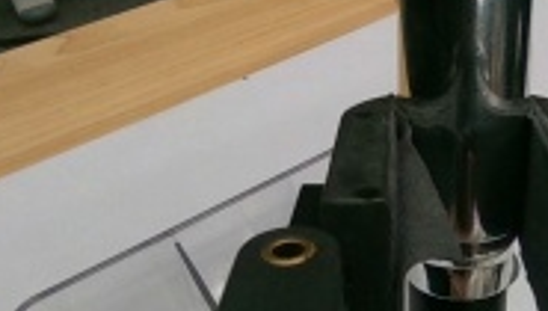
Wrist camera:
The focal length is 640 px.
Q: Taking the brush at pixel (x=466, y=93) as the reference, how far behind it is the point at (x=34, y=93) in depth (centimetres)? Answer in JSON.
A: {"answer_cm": 29.3}
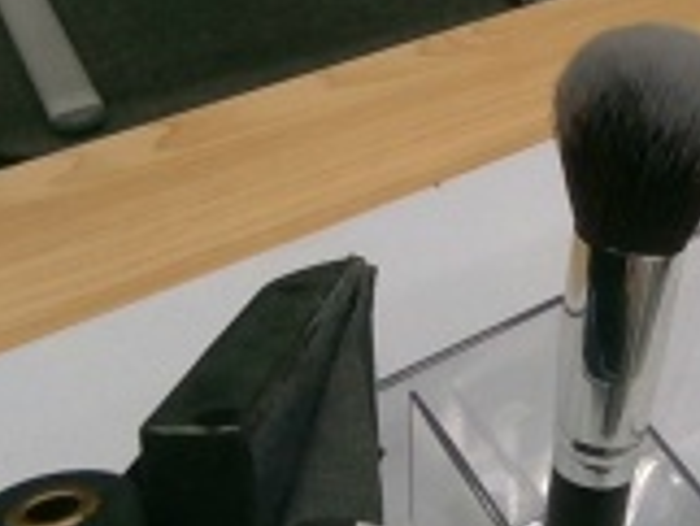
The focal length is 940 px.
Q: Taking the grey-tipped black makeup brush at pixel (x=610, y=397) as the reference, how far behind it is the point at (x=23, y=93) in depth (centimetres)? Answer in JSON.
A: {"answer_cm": 128.5}
